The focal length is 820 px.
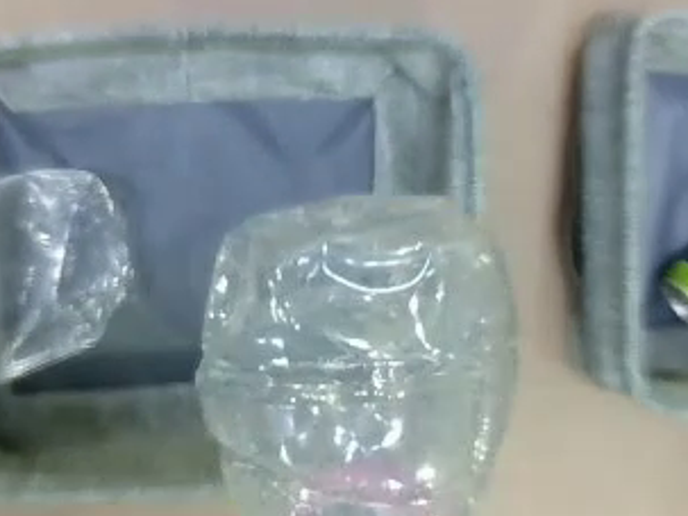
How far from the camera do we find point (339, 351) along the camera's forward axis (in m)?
0.097

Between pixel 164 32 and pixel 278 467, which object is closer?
pixel 278 467

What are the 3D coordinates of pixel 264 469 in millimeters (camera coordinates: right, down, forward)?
(-10, 25, 96)

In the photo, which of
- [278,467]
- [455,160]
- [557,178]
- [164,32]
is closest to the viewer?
[278,467]

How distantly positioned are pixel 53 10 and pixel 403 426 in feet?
1.300

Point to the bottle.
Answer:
(359, 428)

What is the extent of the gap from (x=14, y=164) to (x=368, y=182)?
0.194 meters

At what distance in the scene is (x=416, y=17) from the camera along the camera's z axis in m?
0.452

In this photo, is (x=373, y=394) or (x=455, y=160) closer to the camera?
(x=373, y=394)

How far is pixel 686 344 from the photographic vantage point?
495 mm

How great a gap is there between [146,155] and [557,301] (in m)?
0.254

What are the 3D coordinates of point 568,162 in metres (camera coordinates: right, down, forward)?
(0.133, -0.059, 0.477)

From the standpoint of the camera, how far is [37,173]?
39.2 cm

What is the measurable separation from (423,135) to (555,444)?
21.4 centimetres

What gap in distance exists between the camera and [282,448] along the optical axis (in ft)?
0.312

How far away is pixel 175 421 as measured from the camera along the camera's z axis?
453 mm

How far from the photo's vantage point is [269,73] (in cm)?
43.3

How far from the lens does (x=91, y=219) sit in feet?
1.306
